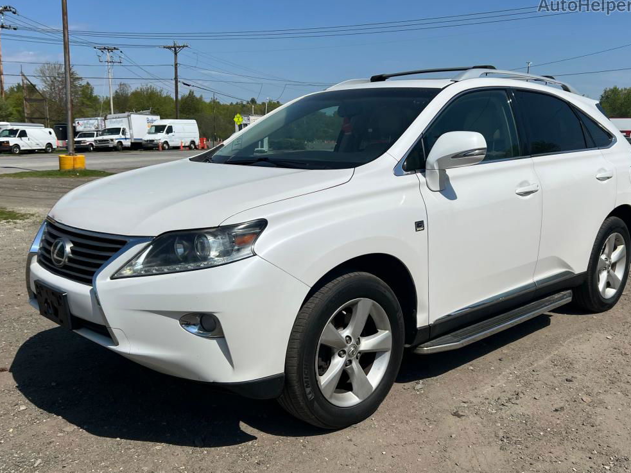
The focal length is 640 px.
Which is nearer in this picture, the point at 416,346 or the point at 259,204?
the point at 259,204

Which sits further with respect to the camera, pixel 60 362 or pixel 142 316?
pixel 60 362

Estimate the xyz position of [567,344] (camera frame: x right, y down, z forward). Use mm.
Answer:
(1840, 791, 4606)

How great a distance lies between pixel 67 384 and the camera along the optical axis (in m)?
3.86

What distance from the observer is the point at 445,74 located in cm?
447

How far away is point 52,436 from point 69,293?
766 mm

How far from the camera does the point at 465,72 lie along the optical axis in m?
4.29

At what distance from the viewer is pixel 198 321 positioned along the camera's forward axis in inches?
110

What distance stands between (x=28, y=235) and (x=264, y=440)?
22.6 feet

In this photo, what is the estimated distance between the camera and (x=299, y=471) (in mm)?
2948

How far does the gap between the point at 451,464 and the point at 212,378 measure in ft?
3.96

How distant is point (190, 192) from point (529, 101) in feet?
8.45

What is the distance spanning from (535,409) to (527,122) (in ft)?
6.38

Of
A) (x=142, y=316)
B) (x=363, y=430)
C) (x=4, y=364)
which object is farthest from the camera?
(x=4, y=364)

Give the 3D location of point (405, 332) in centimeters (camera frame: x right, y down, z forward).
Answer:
(50, 54, 356)

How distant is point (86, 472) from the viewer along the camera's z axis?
2.92 metres

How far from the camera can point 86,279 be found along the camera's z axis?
3.10 m

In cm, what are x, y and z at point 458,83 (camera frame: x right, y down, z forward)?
(88, -95, 398)

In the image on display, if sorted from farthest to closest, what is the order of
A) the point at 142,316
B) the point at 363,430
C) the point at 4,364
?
1. the point at 4,364
2. the point at 363,430
3. the point at 142,316

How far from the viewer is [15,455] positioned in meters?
3.06

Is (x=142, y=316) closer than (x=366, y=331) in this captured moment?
Yes

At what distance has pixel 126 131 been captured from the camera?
50001mm

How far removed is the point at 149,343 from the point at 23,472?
0.84 meters
